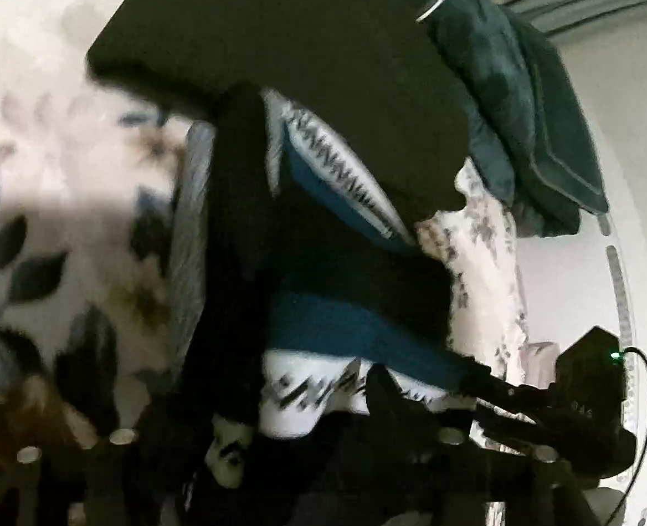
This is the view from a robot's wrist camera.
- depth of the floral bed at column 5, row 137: 90 millimeters
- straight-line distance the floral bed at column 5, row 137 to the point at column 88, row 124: 43 millimeters
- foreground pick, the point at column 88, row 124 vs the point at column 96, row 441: the point at column 96, row 441
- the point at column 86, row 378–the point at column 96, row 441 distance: 26 millimeters
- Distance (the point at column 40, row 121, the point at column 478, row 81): 640 millimeters
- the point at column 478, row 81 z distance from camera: 513 millimeters
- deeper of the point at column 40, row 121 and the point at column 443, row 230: the point at column 443, row 230
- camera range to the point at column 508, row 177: 659 millimeters
